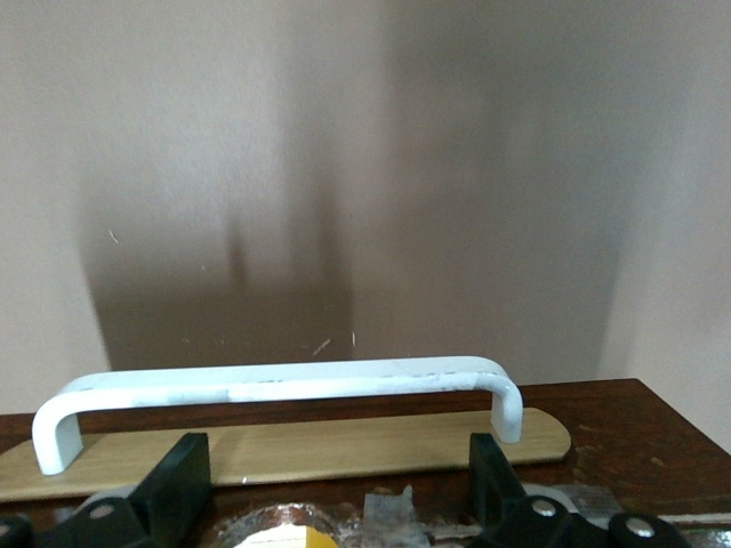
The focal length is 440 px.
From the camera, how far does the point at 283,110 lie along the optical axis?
0.258m

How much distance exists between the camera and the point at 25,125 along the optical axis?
0.249 m

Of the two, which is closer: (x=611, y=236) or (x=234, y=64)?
(x=234, y=64)

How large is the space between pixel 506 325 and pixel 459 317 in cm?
3.6

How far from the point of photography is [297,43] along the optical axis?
0.246 metres

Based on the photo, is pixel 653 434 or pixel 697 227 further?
pixel 697 227

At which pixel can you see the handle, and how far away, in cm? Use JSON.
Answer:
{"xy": [274, 383], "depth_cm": 14.6}

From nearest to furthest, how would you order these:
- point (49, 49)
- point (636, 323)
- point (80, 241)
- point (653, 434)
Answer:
point (653, 434) → point (49, 49) → point (80, 241) → point (636, 323)

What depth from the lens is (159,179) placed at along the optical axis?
0.870 feet

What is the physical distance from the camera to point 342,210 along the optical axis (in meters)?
0.281

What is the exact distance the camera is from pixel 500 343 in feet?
1.067

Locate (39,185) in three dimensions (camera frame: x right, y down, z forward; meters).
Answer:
(-0.196, -0.056, 0.260)

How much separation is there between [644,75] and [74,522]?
34.1 cm

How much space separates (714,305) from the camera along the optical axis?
1.080 ft

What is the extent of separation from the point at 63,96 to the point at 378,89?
0.177 m

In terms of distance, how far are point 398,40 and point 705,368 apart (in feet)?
1.114

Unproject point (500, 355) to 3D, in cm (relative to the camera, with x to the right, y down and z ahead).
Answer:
(9.8, 5.7, 32.9)

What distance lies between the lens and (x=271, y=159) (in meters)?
0.267
